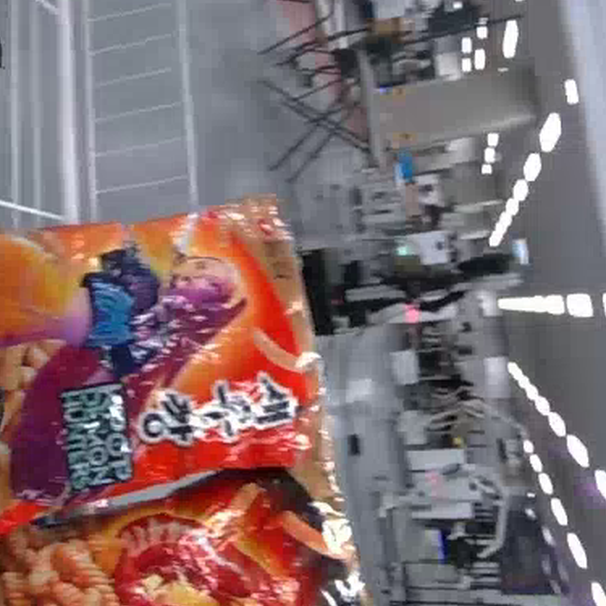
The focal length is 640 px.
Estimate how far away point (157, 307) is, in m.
0.347
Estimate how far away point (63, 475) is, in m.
0.319
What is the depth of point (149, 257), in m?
0.357
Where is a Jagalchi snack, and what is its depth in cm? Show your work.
Pixel: (147, 353)
Edges: (107, 223), (148, 487)
Apparent size = sqrt((148 - 107)**2 + (487 - 223)**2) = 267 px
Actual size ~ 14.4 cm
Distance = focal length * actual size / apparent size = 640 * 14.4 / 267 = 34.5 cm
